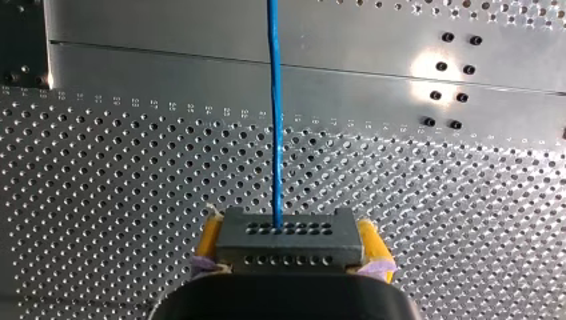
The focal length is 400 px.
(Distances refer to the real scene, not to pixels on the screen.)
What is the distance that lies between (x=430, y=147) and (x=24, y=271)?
0.52 meters

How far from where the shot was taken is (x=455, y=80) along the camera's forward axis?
17.19 inches

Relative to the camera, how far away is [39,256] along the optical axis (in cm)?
50.0

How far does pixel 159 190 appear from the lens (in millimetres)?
473

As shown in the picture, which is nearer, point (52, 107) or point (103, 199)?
point (52, 107)

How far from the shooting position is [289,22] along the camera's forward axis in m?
0.42

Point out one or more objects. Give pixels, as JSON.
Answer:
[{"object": "cable", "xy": [274, 112]}]

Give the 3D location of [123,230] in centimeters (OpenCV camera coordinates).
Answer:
(-19.5, 7.1, 48.8)

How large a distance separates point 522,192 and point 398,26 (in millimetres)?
248

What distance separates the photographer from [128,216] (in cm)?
48.3

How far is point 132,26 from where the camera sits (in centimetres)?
41.6

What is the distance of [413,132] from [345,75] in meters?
0.10

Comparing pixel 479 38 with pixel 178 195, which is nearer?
pixel 479 38

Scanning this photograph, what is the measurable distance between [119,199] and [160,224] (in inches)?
2.21

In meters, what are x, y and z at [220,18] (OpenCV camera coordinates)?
(-0.066, -0.158, 0.415)

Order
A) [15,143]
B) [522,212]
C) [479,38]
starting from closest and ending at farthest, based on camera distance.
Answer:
1. [479,38]
2. [15,143]
3. [522,212]

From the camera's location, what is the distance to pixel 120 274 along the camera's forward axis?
1.665ft

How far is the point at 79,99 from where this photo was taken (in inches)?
17.30
